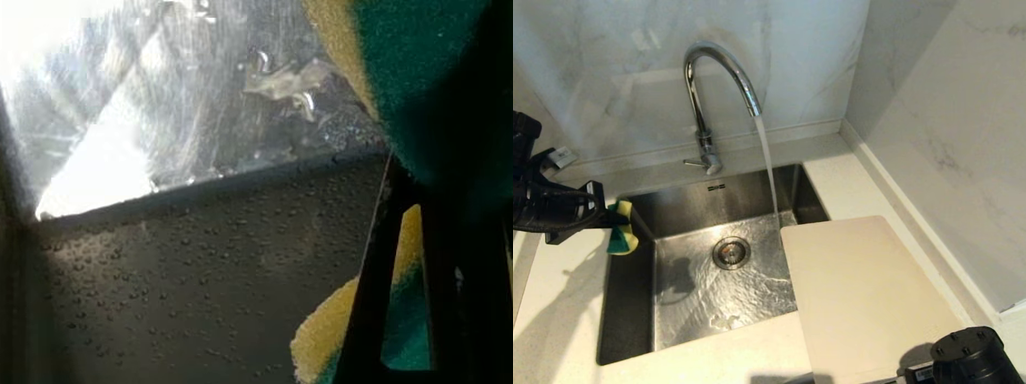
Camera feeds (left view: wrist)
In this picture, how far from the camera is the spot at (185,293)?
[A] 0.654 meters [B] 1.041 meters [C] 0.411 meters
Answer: [C]
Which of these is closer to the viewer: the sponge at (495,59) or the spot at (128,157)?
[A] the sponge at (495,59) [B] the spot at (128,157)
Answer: [A]
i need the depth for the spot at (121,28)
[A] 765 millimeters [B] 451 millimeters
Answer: [B]
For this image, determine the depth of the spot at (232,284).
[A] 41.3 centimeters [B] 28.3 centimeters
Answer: [A]
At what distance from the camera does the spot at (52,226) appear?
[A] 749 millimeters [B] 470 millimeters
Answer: [B]
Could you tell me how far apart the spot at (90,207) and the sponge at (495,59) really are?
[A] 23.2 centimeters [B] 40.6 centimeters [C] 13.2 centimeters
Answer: [B]
